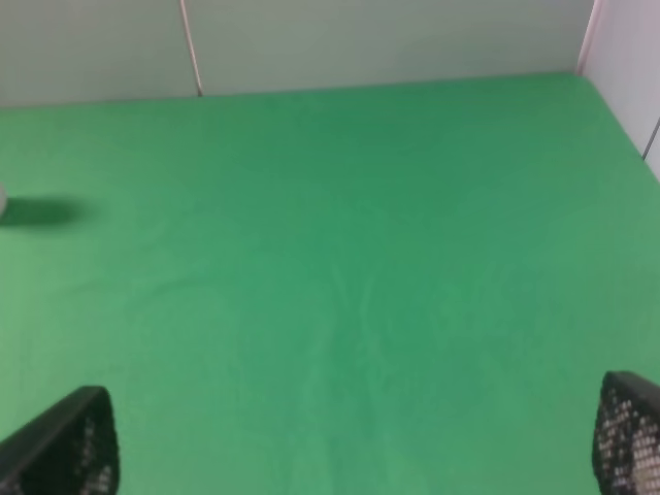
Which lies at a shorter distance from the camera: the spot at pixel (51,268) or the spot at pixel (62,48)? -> the spot at pixel (51,268)
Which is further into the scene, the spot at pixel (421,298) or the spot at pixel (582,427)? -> the spot at pixel (421,298)
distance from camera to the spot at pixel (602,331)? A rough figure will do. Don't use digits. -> forty-five centimetres
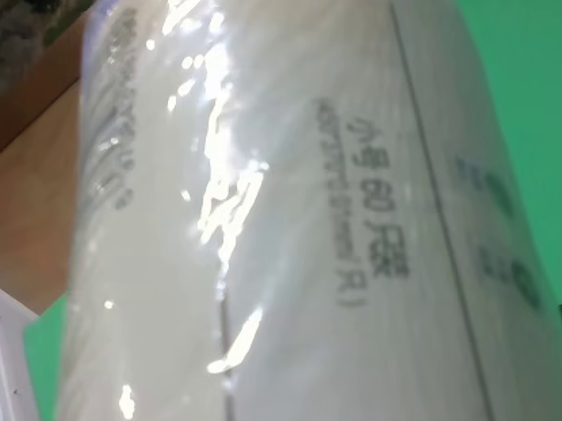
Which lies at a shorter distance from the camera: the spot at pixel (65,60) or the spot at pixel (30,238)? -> the spot at pixel (30,238)
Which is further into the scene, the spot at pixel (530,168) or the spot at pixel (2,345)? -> the spot at pixel (2,345)
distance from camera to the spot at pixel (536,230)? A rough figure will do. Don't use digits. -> fifty centimetres
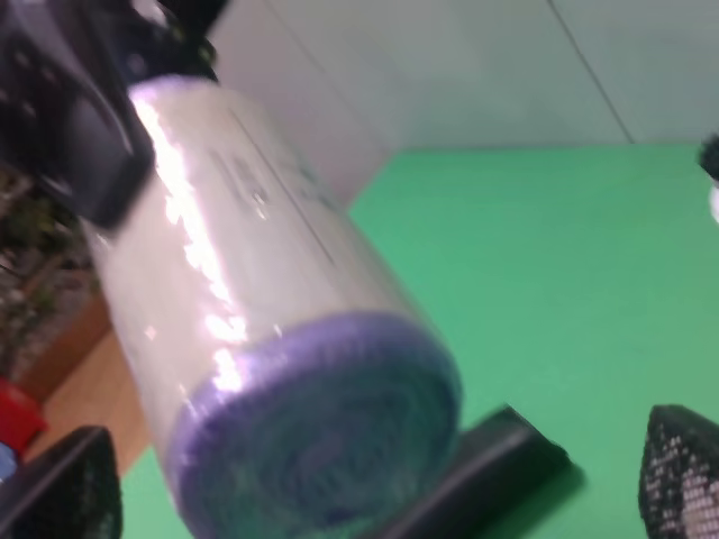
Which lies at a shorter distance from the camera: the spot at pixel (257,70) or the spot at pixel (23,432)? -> the spot at pixel (257,70)
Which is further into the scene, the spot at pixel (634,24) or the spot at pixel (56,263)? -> the spot at pixel (56,263)
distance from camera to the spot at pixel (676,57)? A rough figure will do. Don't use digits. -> fifty-two centimetres
